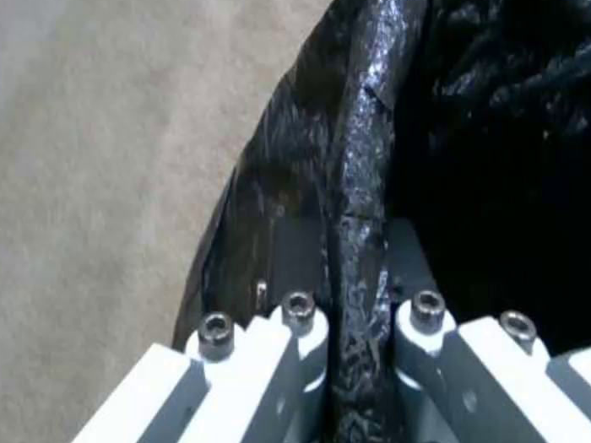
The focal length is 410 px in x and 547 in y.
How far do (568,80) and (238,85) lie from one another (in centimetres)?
56.4

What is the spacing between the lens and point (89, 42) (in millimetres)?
636

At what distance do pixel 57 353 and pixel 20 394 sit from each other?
1.57 inches

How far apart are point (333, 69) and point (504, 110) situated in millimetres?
88

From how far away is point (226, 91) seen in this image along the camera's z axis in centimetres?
66.3

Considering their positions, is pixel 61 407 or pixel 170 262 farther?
pixel 170 262

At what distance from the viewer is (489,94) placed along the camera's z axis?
167 millimetres

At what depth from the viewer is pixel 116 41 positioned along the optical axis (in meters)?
0.653

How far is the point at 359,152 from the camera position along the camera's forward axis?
10.4 cm

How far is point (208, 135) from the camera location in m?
0.607

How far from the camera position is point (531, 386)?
0.067 m

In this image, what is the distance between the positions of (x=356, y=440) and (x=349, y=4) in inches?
3.78

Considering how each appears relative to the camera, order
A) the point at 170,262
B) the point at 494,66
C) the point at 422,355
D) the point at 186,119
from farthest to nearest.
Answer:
the point at 186,119 → the point at 170,262 → the point at 494,66 → the point at 422,355

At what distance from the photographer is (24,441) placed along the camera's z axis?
0.376m

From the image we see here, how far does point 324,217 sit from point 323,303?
2.4cm

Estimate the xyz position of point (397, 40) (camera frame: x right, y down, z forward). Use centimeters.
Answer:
(2.8, -3.8, 11.3)

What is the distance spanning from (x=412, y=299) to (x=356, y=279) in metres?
0.013

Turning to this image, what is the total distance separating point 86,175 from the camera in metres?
0.522

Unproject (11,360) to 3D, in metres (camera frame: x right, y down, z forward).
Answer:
(-0.276, 0.102, 0.404)

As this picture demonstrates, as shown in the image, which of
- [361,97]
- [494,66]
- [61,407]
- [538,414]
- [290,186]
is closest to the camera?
[538,414]

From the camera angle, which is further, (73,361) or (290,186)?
(73,361)

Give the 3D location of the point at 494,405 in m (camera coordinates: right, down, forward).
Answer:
(0.034, 0.023, 0.070)

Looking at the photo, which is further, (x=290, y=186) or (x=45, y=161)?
(x=45, y=161)
